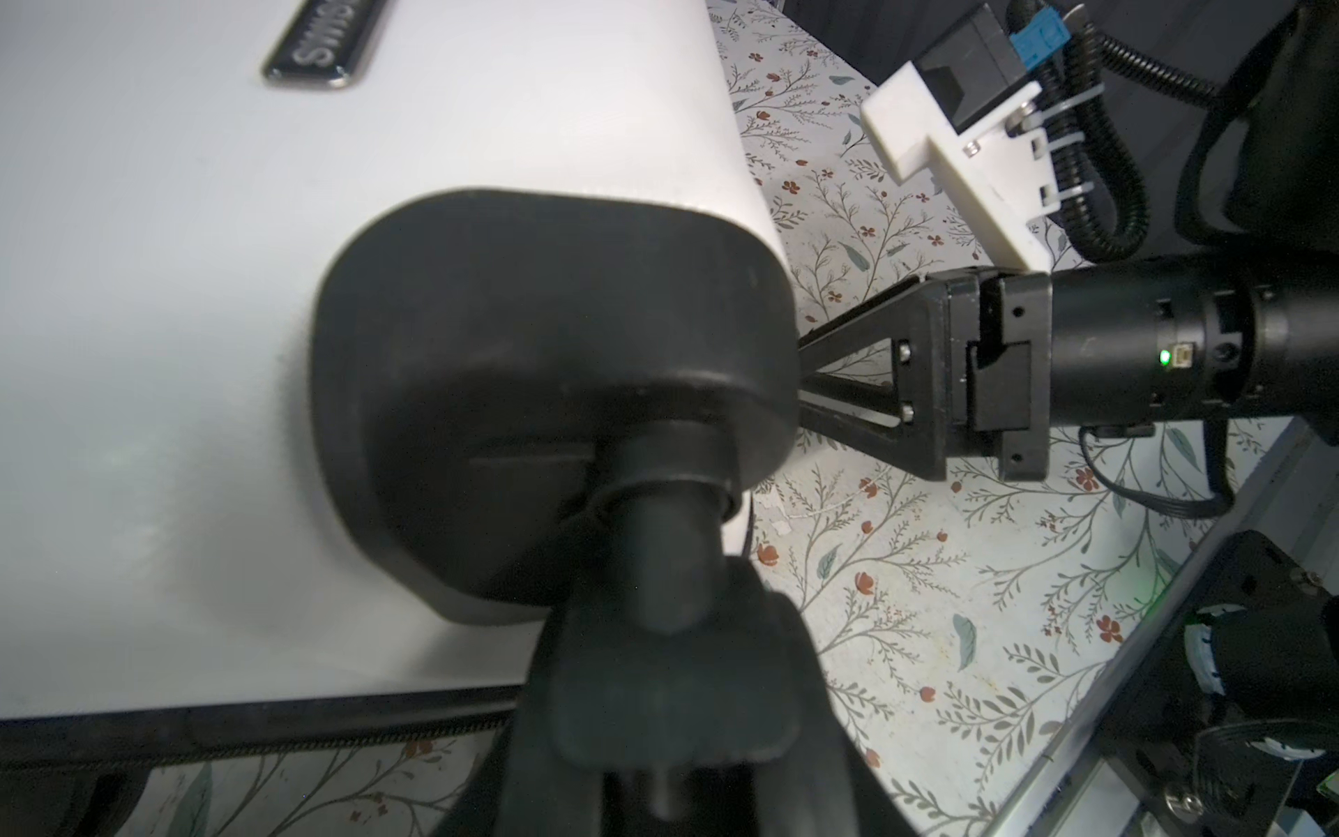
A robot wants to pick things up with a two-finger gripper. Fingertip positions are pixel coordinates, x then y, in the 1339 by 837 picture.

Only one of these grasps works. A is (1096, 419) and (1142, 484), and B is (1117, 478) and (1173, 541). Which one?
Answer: B

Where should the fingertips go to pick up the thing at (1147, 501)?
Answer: [[1107, 473], [1183, 541]]

